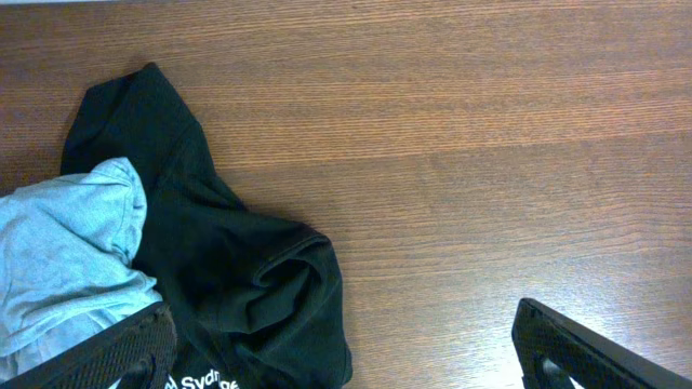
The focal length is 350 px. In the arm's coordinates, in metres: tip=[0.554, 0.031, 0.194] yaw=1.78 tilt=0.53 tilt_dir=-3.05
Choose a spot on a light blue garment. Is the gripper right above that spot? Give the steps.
Light blue garment: pixel (72, 290)
Spot straight below the gripper: (328, 255)
Gap right in the image ≈ -0.174 m
Gap up in the image ≈ -0.023 m
Image right, in the arm's axes = (cos(yaw), sin(yaw)) = (cos(1.78), sin(1.78)) = (-0.208, 0.978)
Image up, in the arm's axes = (-sin(yaw), cos(yaw)) = (-0.978, -0.208)
Move = gap right × image right + gap up × image up = -0.174 × (-0.208, 0.978) + (-0.023) × (-0.978, -0.208) = (0.059, -0.165) m
Target = tip + move = (0.554, 0.031) + (0.059, -0.165) = (0.613, -0.134) m
Distance to move = √(0.059² + (-0.165)²) = 0.175 m
Lined up (within 0.02 m)? 0.175 ≥ 0.02, so no
